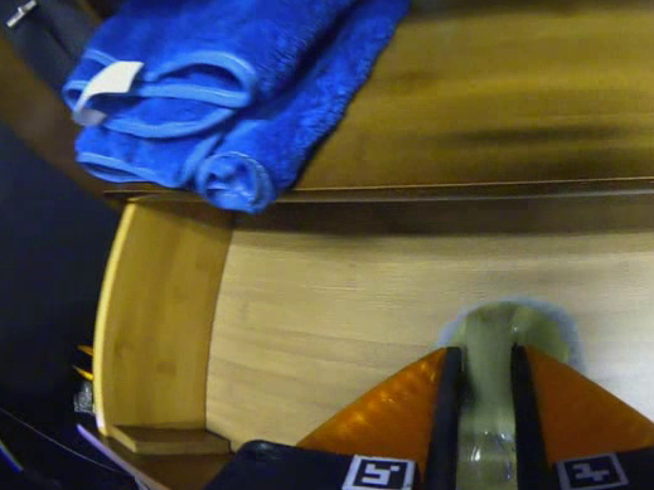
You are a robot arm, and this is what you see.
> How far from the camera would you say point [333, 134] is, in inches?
Depth: 7in.
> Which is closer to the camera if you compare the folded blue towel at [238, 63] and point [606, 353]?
That's the folded blue towel at [238, 63].
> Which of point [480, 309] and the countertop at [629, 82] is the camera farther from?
The more distant is point [480, 309].
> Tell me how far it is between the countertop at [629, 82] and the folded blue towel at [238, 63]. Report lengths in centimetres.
Approximately 15cm.
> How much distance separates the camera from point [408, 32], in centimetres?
Roughly 19cm.
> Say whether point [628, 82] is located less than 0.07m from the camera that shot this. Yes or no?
no
